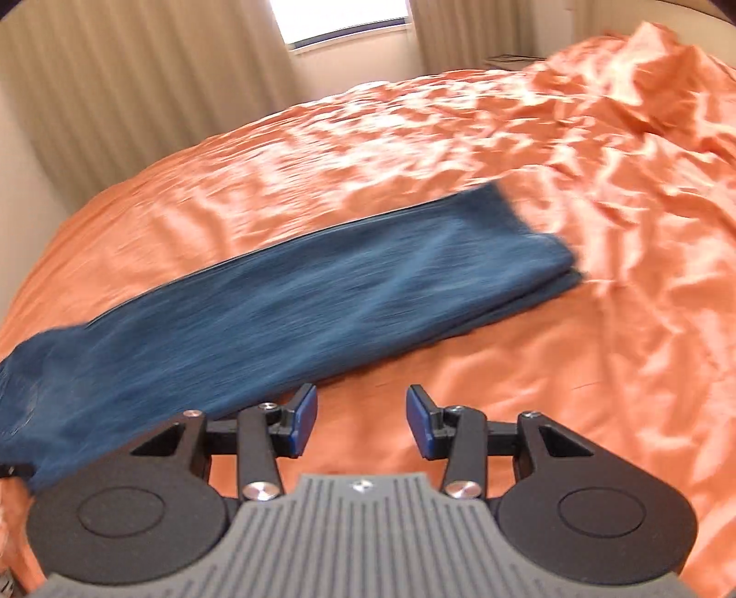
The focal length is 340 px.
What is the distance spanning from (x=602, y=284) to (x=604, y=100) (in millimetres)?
524

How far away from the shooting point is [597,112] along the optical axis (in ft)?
1.526

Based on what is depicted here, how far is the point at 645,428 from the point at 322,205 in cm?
43.3

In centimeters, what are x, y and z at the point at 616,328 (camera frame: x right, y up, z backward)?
(20.6, -1.5, -22.7)

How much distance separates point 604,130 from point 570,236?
327mm

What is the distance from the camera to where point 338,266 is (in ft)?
1.151

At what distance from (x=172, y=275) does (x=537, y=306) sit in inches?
17.75

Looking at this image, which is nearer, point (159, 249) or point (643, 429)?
point (643, 429)

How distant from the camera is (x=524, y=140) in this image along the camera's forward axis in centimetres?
47.2

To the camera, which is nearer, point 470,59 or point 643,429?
point 643,429

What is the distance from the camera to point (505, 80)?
678mm

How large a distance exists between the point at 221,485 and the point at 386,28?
1.778 meters

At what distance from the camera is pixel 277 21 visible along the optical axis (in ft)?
3.359

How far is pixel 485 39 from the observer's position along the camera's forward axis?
1208 mm

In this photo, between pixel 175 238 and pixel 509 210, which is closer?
pixel 509 210

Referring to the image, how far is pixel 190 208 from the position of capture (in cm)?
55.6

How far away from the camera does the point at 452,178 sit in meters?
0.426

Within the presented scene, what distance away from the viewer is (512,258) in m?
0.308

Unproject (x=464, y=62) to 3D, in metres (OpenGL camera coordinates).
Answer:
(0.471, 1.178, -1.284)

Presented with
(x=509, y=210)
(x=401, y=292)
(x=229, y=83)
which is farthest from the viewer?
(x=229, y=83)

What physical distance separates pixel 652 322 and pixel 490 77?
834mm

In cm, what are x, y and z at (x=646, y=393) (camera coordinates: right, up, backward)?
(20.9, -6.3, -18.6)

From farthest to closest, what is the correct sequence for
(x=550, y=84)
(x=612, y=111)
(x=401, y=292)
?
(x=550, y=84), (x=612, y=111), (x=401, y=292)
